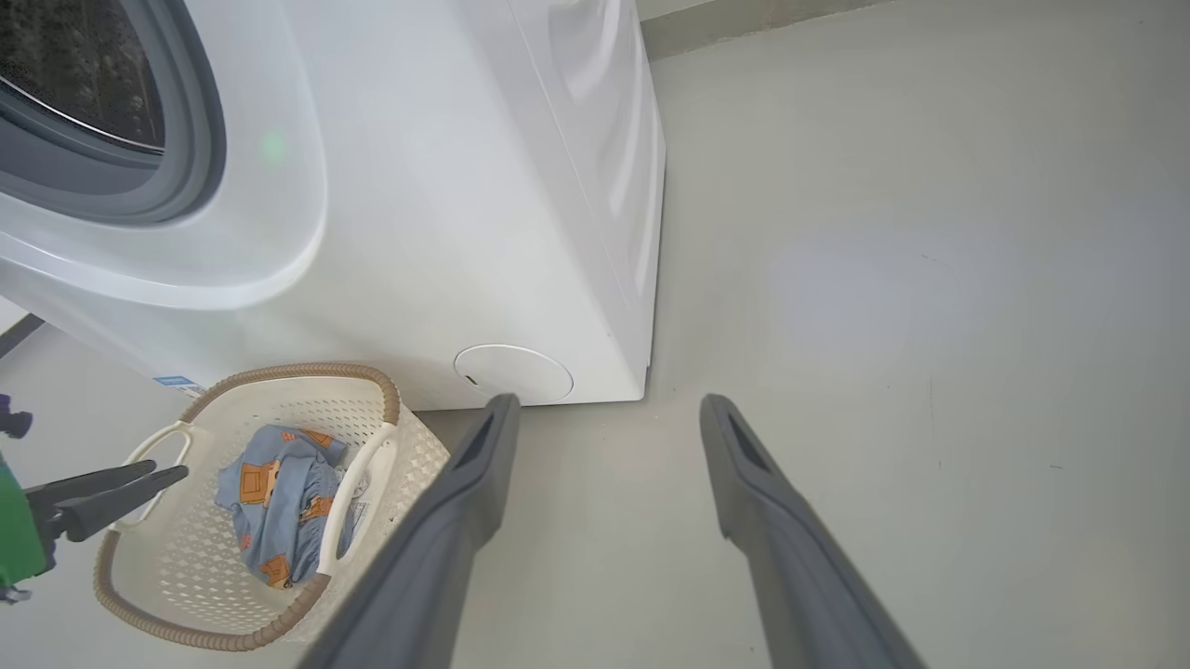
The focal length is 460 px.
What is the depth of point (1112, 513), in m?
0.29
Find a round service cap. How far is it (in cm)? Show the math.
Pixel: (513, 374)
Opposite edges: (454, 359), (572, 388)
Size in the image = √((572 - 454)² + (388 - 359)²) = 122 px
Physical size ≈ 10.8 cm
Distance from the camera = focal length × physical size / size in the image = 460 × 10.8 / 122 = 40.7 cm
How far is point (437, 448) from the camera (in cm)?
42.8
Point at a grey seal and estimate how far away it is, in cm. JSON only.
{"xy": [200, 121], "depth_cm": 25.2}
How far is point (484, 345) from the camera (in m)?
0.38
